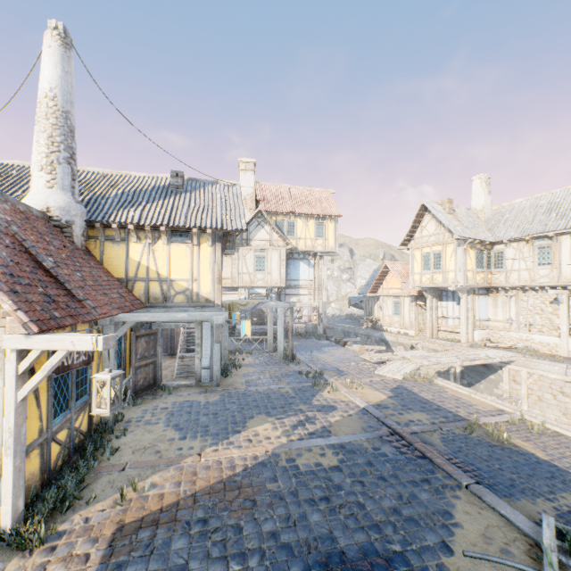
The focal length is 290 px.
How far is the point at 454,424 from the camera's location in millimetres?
7641

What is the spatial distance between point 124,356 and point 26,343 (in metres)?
5.78

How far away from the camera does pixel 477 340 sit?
1936 cm

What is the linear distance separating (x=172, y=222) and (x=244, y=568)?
946 centimetres

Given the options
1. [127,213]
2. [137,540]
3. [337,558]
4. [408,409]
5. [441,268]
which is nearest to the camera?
[337,558]

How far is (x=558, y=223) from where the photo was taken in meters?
16.2

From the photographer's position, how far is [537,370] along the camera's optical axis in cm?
1440

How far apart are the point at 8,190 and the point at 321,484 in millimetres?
13569

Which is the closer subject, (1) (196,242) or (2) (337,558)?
(2) (337,558)

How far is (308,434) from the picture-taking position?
7055mm

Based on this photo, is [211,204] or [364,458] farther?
[211,204]

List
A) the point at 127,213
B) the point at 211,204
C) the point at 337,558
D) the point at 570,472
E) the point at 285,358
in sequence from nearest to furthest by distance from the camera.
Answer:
the point at 337,558 < the point at 570,472 < the point at 127,213 < the point at 211,204 < the point at 285,358

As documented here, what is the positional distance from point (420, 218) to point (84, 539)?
74.3 feet

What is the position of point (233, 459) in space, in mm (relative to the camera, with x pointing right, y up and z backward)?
(-1100, -3656, -6016)

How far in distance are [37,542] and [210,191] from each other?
469 inches

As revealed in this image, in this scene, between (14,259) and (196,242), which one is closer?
(14,259)

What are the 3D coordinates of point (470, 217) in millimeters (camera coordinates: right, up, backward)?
(13496, 4975, -20812)

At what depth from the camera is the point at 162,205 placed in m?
11.1

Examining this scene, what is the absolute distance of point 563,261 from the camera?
1605cm

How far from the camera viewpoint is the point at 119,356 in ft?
28.7

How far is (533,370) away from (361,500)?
15.0 meters

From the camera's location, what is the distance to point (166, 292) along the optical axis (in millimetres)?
10516

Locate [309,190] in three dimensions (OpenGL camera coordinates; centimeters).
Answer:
(212, 852, -2561)
